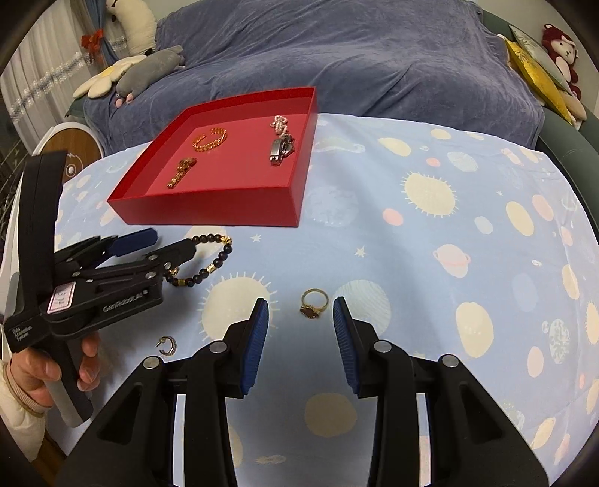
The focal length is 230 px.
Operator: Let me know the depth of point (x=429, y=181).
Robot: 22.8 centimetres
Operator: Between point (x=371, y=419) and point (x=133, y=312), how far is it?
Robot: 16.6 centimetres
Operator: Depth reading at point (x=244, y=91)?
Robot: 67.8 centimetres
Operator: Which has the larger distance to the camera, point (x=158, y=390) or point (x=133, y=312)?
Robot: point (x=133, y=312)
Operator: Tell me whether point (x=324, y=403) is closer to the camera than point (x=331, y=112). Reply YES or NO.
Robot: YES
